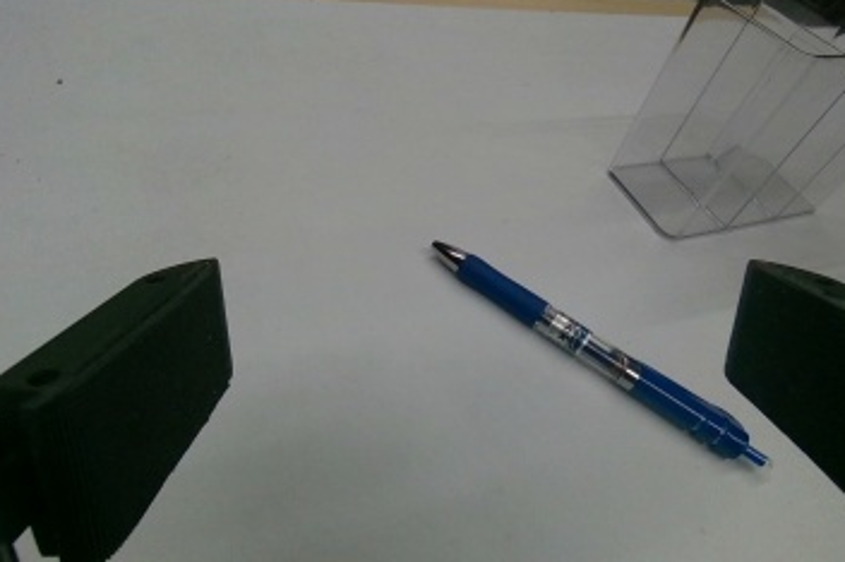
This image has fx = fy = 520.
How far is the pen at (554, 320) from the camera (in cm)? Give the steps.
Actual span: about 15.1 cm
Opposite edges: (435, 240), (766, 463)
Span in the image = sqrt((766 - 435)^2 + (463 - 240)^2) = 399 px
Depth = focal length * actual span / span in the image = 520 * 15.1 / 399 = 19.7 cm
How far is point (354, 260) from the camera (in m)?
0.217
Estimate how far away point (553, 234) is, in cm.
25.3
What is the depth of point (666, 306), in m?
0.237
